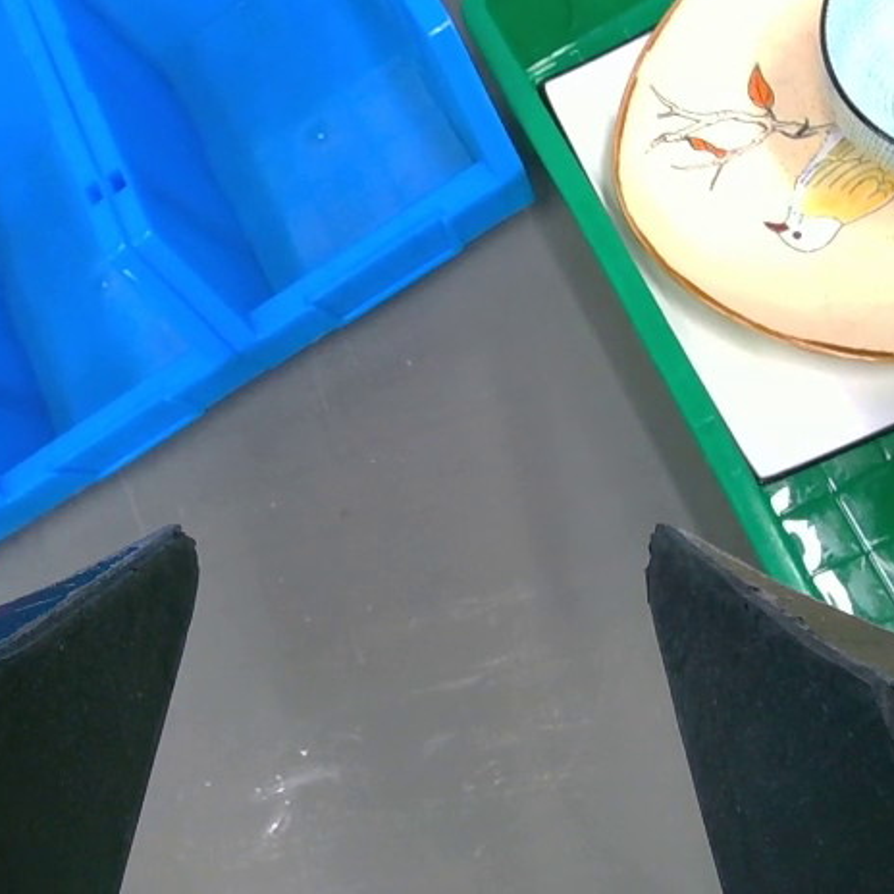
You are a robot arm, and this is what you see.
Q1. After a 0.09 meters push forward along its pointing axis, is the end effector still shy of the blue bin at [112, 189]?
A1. yes

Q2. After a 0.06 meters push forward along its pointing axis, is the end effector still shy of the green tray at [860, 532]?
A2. yes

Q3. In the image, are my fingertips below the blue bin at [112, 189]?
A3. yes

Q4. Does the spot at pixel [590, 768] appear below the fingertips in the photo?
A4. yes

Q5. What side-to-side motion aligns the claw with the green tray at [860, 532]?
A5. 17.9 centimeters to the right

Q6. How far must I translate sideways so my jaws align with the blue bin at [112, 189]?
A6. 12.9 centimeters to the left

